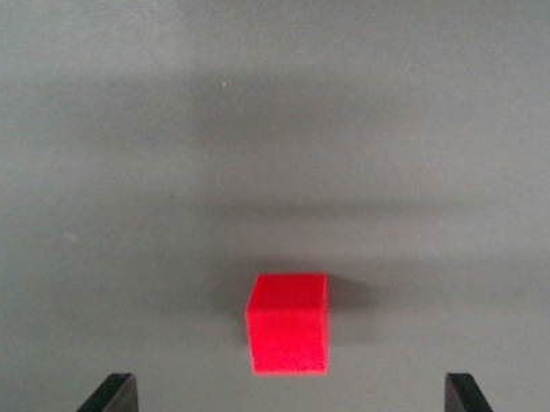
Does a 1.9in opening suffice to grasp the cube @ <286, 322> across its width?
yes
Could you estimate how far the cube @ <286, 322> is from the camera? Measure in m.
0.239m
